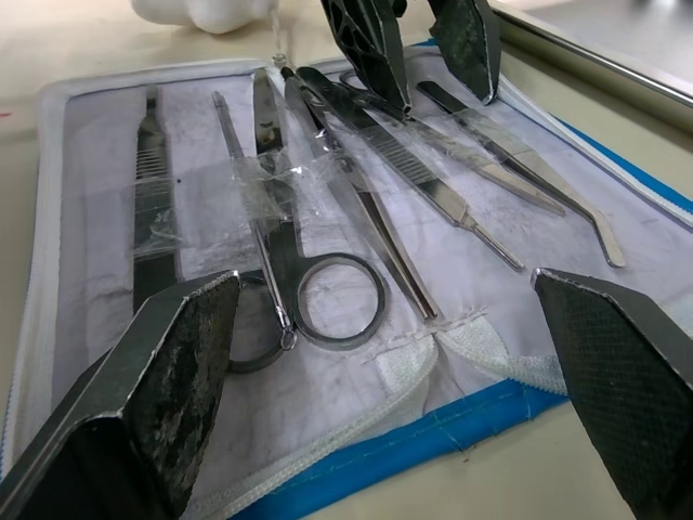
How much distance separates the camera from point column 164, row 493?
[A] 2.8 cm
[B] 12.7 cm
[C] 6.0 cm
C
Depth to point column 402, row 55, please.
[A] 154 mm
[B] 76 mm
A
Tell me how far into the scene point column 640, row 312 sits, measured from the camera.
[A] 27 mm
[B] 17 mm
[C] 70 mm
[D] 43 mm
C
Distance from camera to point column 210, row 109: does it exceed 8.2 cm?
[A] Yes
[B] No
A
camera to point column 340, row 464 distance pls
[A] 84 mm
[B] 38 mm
A
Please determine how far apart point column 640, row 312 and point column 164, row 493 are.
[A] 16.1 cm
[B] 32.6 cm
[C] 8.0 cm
C
